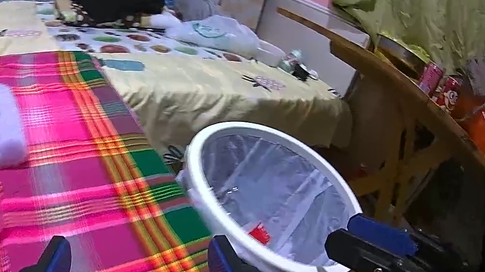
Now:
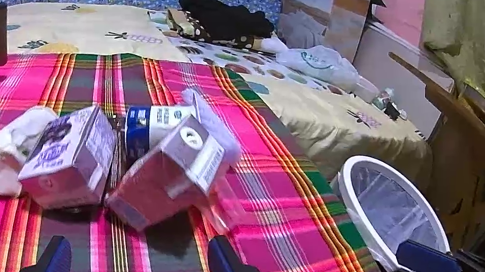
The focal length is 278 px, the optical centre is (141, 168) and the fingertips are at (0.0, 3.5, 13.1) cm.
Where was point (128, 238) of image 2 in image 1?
out of view
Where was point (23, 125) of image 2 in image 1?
out of view
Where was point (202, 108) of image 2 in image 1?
out of view
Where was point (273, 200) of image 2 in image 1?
[69, 193]
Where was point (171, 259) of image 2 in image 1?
out of view
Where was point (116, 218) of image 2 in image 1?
out of view
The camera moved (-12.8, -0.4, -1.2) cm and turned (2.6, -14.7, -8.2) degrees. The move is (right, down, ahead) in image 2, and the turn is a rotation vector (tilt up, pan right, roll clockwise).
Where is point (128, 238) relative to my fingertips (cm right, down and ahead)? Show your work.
In image 1: out of view, so can't triangulate
Depth ≈ 18.9 cm
Right of the camera = (x - centre x) × depth / focal length = (128 - 141) × 18.9 / 278 = -0.9 cm
Down from the camera = (y - centre y) × depth / focal length = (238 - 168) × 18.9 / 278 = 4.8 cm
Offset = (right, down, depth) - fingertips = (-0.9, 4.8, 18.9) - (0.0, 3.5, 13.1) = (-0.9, 1.3, 5.8) cm
Between the fingers? no
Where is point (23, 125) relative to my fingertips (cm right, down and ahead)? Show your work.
In image 1: out of view, so can't triangulate
Depth ≈ 21.2 cm
Right of the camera ≈ -9.7 cm
Down from the camera ≈ -3.6 cm
Offset = (right, down, depth) - fingertips = (-9.7, -3.6, 21.2) - (0.0, 3.5, 13.1) = (-9.7, -7.1, 8.1) cm
Between the fingers? no
